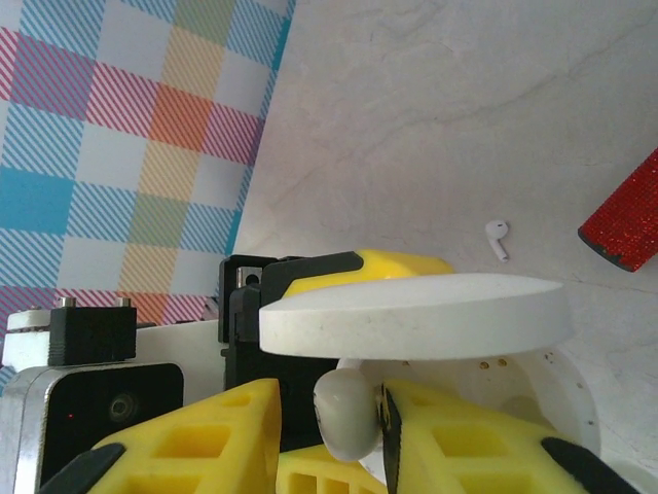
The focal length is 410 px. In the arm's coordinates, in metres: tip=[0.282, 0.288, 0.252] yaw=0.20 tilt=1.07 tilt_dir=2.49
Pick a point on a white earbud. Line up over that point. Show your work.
White earbud: pixel (345, 414)
Spot straight below the gripper: (639, 369)
Offset right in the picture ≈ 0.012 m, after correcting for the viewing angle (in raw pixels, the point is left of the landing spot)
Offset up in the picture ≈ -0.001 m
Picture right, in the arm's axes = (cos(yaw), sin(yaw)) = (cos(0.20), sin(0.20)) = (0.980, 0.199)
Picture up, in the arm's axes = (-sin(yaw), cos(yaw)) = (-0.199, 0.980)
Move = offset right * picture right + offset up * picture up = 0.012 * (0.980, 0.199) + (-0.001) * (-0.199, 0.980) = (0.012, 0.001) m
Target = tip + move = (0.282, 0.288) + (0.012, 0.001) = (0.294, 0.289) m
Length of the move = sqrt(0.012^2 + 0.001^2) = 0.012 m
Lined up already (within 0.02 m)? 0.012 < 0.02, so yes
